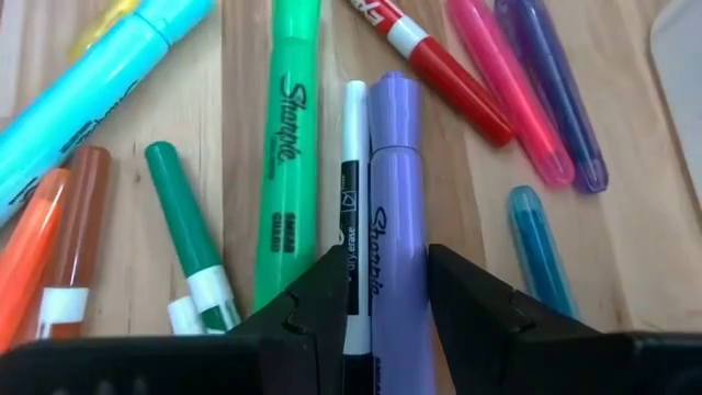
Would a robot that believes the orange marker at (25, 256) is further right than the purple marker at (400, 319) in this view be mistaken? yes
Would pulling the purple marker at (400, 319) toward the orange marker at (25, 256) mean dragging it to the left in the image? yes
